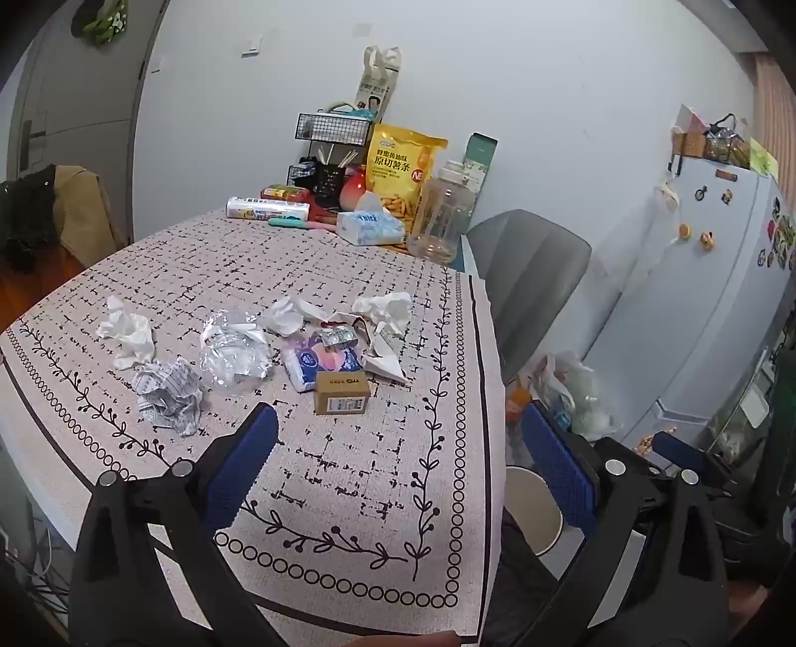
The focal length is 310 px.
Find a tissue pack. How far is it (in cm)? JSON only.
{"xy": [360, 228], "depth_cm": 61.5}
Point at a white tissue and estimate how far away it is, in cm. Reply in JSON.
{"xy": [391, 308], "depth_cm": 37.9}
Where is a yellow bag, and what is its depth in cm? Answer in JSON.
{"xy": [399, 154], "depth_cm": 73.5}
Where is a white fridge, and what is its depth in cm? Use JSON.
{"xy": [656, 367], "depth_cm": 76.8}
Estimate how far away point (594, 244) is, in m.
1.01
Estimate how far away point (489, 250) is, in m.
1.01
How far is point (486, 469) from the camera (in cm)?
25.5
